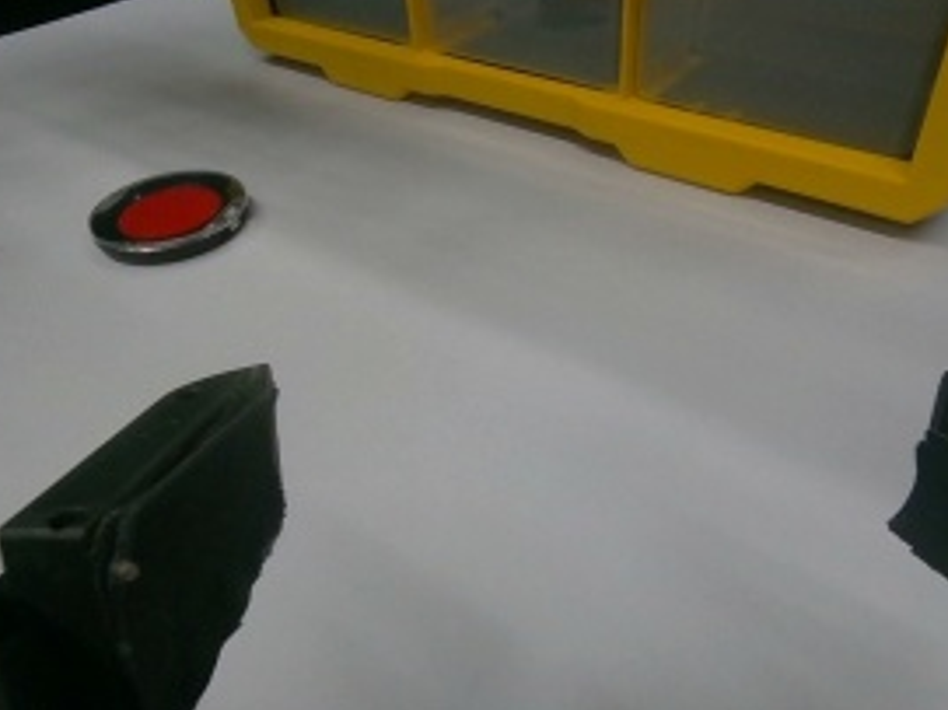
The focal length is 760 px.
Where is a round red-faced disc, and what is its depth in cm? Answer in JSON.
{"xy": [173, 215], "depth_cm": 30.1}
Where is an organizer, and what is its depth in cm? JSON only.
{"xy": [802, 71], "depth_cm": 27.8}
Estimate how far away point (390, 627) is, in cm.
17.2
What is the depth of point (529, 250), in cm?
28.6
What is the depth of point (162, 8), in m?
0.548
